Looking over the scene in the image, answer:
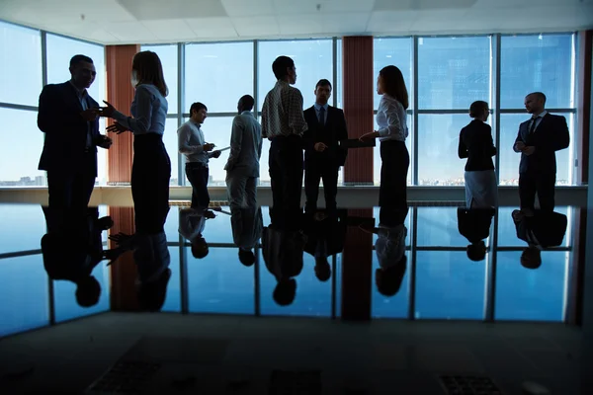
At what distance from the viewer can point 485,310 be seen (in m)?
0.60

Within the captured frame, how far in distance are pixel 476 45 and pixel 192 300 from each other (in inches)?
451

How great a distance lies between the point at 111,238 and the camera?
1.49m

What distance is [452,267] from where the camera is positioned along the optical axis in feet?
3.23

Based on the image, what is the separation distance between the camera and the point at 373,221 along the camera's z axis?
2152 millimetres

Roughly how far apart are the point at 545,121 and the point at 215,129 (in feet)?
26.5

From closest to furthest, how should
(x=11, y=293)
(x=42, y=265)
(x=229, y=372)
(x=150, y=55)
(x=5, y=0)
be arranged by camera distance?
(x=229, y=372) < (x=11, y=293) < (x=42, y=265) < (x=150, y=55) < (x=5, y=0)

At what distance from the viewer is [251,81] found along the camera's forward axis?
1064 cm

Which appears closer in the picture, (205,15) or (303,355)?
(303,355)

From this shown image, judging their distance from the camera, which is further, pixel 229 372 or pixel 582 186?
pixel 582 186

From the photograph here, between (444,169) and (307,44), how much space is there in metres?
4.77

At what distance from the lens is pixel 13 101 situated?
9.42m

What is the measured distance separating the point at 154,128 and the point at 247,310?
2.47m

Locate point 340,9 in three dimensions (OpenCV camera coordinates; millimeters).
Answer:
(908, -3886, 8414)

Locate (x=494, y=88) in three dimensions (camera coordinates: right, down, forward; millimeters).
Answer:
(4979, -2744, 10242)

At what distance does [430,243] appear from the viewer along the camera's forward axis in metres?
1.38

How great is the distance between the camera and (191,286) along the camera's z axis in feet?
2.51

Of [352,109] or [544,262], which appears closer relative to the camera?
[544,262]

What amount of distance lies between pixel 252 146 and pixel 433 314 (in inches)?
161

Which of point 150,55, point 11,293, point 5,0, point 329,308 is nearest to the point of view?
point 329,308

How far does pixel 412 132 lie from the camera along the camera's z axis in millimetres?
10453

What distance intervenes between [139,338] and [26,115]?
11.3 meters

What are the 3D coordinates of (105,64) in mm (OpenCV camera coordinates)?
(-5135, -3569, 10945)
